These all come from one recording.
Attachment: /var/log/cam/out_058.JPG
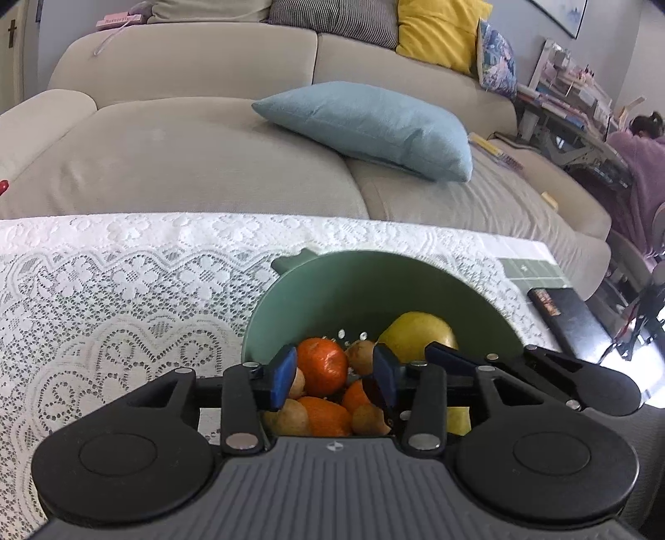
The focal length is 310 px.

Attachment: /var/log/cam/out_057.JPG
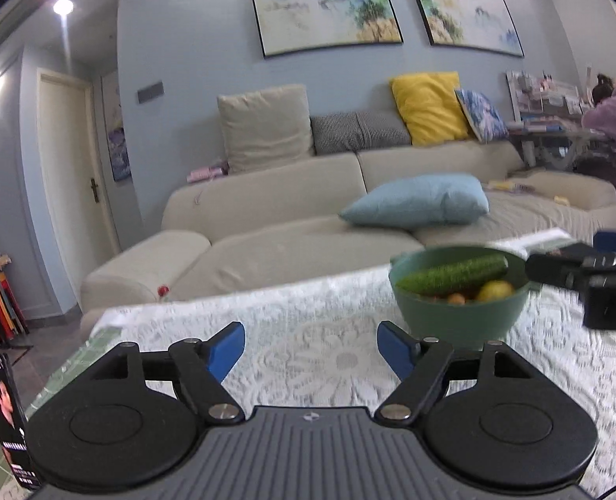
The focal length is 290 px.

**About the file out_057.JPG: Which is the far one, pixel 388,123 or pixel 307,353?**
pixel 388,123

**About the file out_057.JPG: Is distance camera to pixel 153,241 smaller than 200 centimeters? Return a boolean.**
true

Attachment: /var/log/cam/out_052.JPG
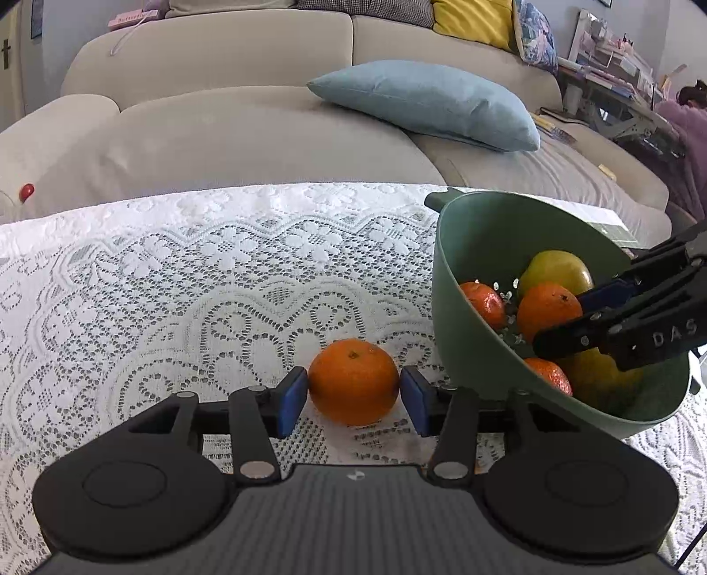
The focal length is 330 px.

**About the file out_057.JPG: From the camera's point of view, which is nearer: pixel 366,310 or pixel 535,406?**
pixel 535,406

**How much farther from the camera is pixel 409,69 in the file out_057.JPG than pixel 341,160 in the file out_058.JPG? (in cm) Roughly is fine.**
75 centimeters

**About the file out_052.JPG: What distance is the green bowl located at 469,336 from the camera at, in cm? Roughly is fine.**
14 centimeters

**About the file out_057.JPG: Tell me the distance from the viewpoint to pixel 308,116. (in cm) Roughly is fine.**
139 centimeters

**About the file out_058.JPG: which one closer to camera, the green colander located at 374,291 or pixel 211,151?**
the green colander located at 374,291

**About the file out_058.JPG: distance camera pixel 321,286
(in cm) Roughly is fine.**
23 centimeters

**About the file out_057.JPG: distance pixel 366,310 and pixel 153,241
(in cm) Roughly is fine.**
97 centimeters

